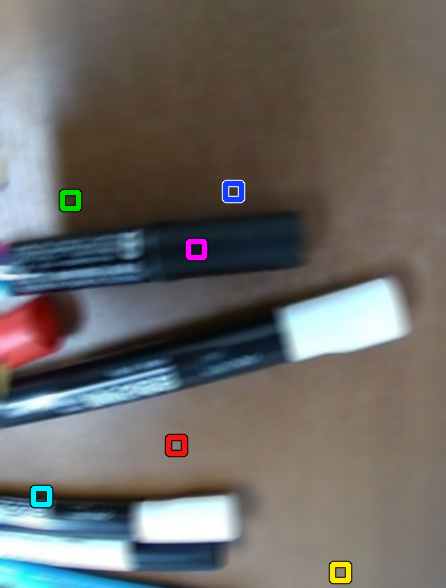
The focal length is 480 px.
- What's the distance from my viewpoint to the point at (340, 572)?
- 159 millimetres
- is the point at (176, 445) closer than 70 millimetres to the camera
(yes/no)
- No
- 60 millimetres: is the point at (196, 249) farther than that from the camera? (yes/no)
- Yes
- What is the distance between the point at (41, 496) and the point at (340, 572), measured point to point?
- 120 millimetres
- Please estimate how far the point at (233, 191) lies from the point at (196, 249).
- 21 millimetres
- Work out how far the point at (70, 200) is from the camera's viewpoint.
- 129 millimetres
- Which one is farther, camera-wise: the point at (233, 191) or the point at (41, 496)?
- The point at (41, 496)
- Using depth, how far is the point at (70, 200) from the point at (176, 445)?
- 82 millimetres
